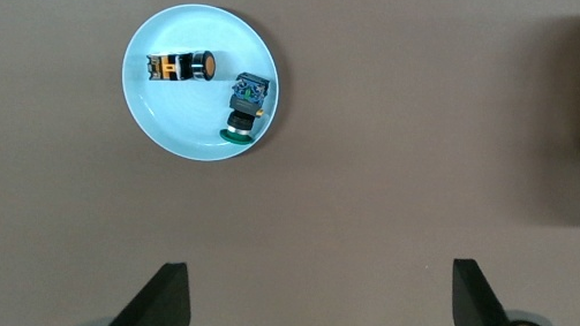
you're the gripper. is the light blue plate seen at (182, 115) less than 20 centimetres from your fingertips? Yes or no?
no
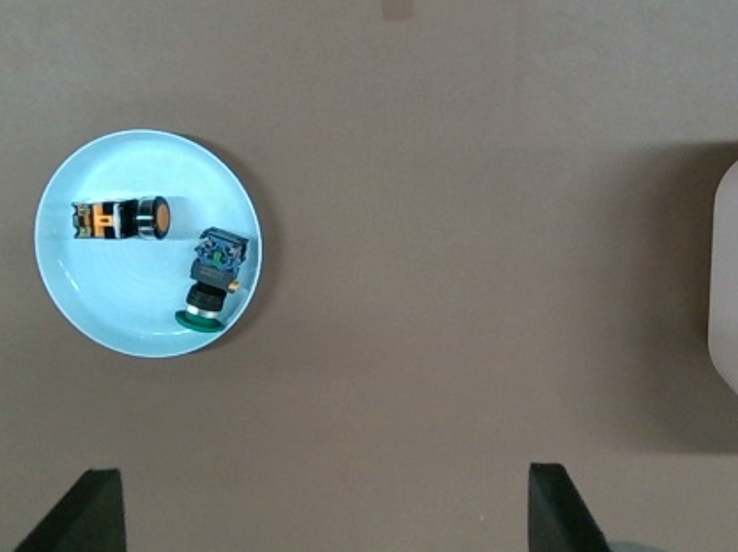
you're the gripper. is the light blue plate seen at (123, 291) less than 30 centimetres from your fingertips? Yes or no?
no
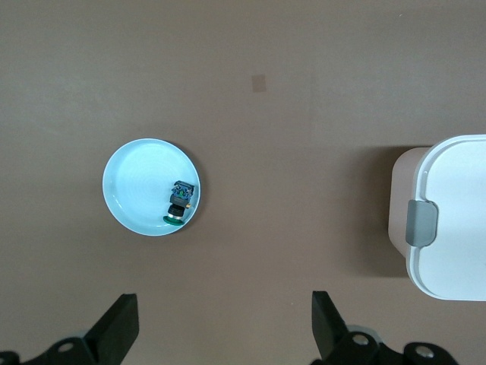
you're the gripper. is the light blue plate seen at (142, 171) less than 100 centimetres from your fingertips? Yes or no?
yes
